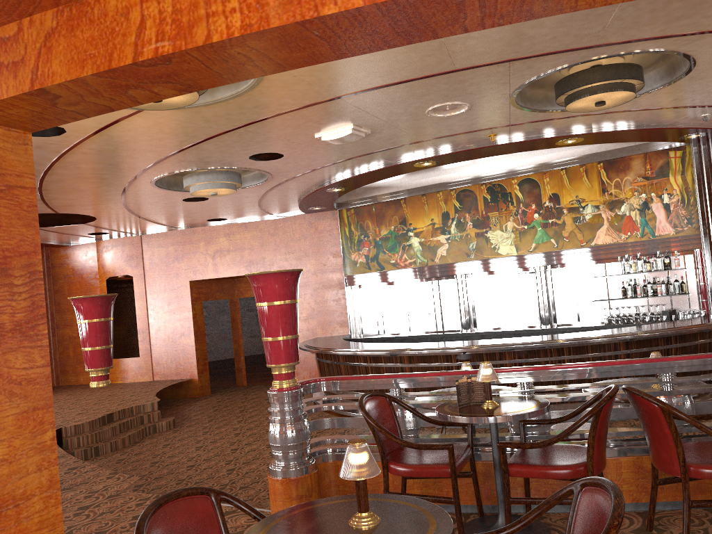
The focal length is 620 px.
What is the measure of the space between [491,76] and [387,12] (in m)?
4.31

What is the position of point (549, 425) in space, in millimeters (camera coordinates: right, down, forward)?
(1190, 920, 3790)

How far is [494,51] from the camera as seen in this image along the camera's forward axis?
480 centimetres

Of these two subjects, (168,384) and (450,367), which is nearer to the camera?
(450,367)

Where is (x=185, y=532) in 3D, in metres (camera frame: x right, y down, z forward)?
(-0.57, 0.86, 2.06)

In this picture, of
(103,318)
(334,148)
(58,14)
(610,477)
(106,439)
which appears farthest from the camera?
(106,439)

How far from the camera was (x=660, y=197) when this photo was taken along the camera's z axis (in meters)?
9.31

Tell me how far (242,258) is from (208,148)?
6.15m

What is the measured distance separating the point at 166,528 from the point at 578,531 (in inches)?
50.9

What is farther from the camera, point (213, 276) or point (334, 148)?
point (213, 276)

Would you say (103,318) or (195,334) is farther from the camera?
(195,334)

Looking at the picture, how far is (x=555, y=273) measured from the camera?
1036 cm

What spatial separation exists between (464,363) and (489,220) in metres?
6.30

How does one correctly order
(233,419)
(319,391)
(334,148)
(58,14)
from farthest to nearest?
(233,419) → (334,148) → (319,391) → (58,14)

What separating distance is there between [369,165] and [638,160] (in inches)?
167

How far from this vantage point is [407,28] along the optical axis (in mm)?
1492

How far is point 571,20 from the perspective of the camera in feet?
14.3

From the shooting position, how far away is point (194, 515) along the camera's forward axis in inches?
83.7

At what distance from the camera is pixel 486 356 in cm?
781

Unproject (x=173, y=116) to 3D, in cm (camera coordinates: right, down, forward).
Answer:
(-167, -146, 564)

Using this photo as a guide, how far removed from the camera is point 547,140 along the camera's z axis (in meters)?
7.87

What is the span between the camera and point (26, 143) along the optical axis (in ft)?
6.56

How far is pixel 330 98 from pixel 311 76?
0.61 meters
